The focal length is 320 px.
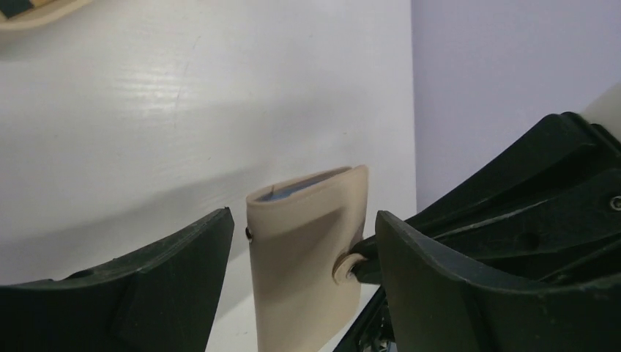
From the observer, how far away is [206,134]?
0.746ft

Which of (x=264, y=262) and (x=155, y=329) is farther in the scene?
(x=264, y=262)

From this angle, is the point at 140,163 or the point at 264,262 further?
the point at 140,163

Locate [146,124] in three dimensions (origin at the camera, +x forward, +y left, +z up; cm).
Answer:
(19.0, 10.1, 3.3)

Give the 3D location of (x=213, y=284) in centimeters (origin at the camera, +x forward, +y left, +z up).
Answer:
(12.5, 4.0, -4.1)

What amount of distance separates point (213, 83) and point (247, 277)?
15.8 centimetres

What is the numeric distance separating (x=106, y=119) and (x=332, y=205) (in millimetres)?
131

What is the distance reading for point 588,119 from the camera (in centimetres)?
15.6

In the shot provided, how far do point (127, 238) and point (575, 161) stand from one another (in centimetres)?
23.4

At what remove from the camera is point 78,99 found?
160mm

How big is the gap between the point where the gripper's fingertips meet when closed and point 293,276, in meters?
0.03

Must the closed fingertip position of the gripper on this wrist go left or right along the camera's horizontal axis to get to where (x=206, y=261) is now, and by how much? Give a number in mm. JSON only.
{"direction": "left", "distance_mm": 35}

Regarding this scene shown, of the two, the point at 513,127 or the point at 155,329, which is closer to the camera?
the point at 155,329

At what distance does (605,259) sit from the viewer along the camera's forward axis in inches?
5.57

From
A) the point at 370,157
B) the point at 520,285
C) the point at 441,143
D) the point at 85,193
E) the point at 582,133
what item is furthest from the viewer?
the point at 441,143

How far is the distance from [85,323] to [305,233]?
96mm

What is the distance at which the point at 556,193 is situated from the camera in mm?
144

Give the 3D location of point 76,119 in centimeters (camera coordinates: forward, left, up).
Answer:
(15.9, 12.1, 3.0)

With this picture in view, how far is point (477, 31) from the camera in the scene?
61.4cm

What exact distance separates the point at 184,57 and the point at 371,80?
1.087 ft

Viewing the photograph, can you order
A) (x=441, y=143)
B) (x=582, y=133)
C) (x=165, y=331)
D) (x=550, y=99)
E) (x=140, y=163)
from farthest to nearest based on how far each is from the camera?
(x=441, y=143) → (x=550, y=99) → (x=140, y=163) → (x=582, y=133) → (x=165, y=331)

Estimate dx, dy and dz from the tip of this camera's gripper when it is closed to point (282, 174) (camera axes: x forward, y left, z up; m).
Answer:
(0.155, 0.026, 0.021)

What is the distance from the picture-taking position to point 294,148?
1.052ft

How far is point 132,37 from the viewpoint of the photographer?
18.1 cm

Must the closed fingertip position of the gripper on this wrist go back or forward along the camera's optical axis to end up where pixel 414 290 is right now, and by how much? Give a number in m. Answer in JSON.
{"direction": "back", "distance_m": 0.058}

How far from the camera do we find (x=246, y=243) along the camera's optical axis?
10.47 inches

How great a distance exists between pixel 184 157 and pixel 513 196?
19.6 cm
